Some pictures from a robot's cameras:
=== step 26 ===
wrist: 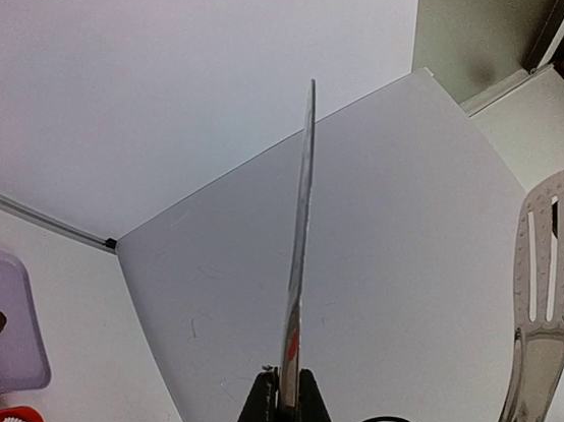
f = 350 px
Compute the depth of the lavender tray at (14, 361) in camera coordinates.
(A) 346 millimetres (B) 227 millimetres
A
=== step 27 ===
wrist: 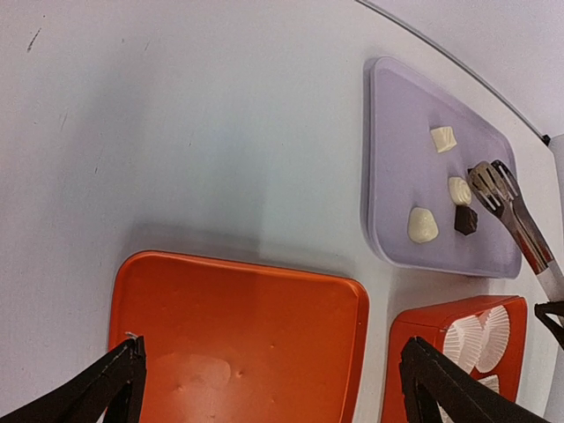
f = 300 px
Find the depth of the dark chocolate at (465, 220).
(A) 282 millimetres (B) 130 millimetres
A
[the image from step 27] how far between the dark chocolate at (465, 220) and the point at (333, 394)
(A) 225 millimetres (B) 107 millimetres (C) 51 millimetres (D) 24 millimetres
A
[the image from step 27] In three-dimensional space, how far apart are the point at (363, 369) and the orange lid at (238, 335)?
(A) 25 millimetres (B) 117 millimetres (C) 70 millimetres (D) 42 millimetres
B
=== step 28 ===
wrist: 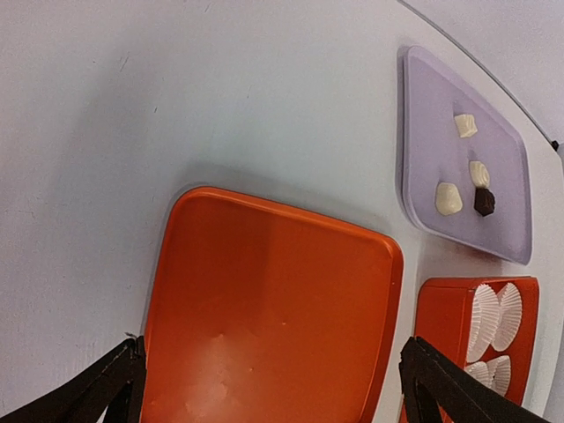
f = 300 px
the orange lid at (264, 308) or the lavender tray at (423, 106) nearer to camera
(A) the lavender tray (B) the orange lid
B
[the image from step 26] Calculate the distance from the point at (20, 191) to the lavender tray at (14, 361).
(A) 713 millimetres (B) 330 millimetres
B
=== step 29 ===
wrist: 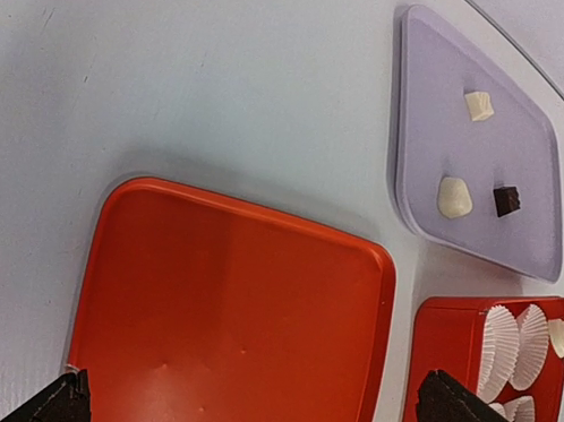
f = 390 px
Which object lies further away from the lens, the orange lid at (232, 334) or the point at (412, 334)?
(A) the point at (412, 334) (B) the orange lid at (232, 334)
A
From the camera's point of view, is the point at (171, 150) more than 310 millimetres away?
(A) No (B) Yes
A
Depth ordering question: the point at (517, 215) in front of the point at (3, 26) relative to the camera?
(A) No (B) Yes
A
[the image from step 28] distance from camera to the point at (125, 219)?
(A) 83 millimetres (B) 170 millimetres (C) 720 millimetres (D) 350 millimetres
B
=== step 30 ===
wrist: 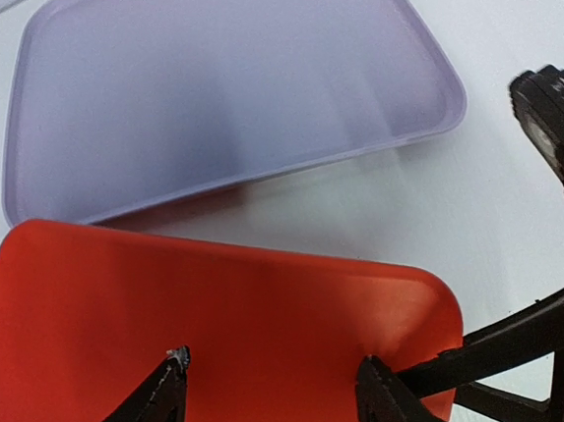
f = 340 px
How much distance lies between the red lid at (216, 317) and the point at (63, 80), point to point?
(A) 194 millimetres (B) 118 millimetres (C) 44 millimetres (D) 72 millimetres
A
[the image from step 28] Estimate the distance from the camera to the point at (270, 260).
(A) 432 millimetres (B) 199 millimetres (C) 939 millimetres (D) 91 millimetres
B
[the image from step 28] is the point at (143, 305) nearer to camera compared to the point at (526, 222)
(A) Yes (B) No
A
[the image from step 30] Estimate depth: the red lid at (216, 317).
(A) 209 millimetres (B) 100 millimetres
B
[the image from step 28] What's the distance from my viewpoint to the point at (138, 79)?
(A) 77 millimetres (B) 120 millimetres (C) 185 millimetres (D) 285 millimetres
C
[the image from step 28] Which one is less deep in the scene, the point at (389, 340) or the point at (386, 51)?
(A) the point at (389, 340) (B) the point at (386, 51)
A
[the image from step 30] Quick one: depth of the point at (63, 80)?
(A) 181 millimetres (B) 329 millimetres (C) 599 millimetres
A
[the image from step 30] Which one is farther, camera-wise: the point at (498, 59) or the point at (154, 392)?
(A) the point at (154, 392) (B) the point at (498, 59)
B
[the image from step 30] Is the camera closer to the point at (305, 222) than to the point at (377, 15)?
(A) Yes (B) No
A
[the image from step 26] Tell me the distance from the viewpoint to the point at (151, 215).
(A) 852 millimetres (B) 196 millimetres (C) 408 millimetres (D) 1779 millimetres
A
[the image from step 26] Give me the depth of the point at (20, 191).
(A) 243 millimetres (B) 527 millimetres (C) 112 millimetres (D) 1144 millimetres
B
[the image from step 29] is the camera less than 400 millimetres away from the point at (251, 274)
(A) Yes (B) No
A
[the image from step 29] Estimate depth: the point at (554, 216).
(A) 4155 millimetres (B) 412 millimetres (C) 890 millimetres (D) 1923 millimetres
B
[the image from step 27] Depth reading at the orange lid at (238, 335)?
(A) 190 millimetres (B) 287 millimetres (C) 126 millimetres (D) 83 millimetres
A
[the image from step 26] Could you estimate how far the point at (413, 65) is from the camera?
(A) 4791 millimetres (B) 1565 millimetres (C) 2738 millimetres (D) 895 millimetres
D
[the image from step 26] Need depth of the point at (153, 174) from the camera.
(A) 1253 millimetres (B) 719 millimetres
B
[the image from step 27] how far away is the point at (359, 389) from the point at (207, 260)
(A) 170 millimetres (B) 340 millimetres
A
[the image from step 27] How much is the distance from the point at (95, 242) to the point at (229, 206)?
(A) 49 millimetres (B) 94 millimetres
B
